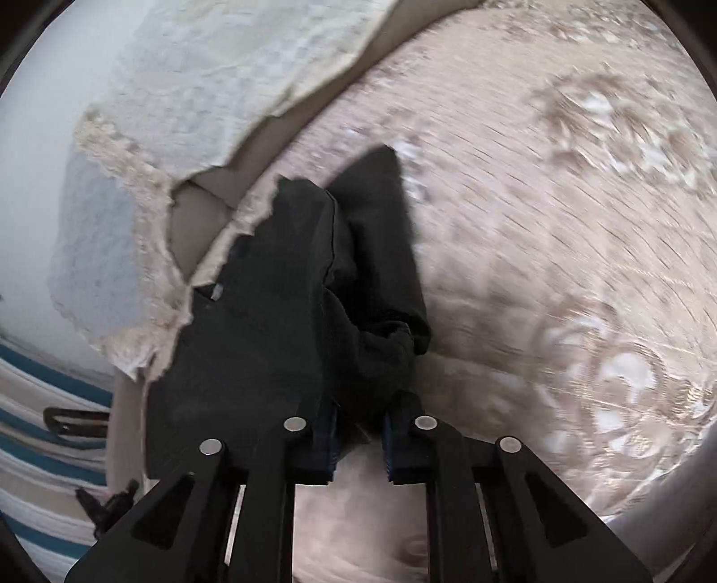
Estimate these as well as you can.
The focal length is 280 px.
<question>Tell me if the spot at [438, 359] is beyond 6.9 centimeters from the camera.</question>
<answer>Yes.</answer>
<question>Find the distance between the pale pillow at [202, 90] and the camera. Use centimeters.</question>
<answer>It's roughly 32.7 centimeters from the lens.</answer>
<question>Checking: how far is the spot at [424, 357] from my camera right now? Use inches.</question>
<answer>About 5.3 inches.</answer>
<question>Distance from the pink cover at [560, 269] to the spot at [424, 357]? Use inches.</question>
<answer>3.2 inches</answer>
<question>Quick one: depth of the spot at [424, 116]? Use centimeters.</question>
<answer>Maybe 20.9 centimeters.</answer>
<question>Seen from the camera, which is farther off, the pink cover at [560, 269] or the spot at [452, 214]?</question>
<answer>The spot at [452, 214].</answer>
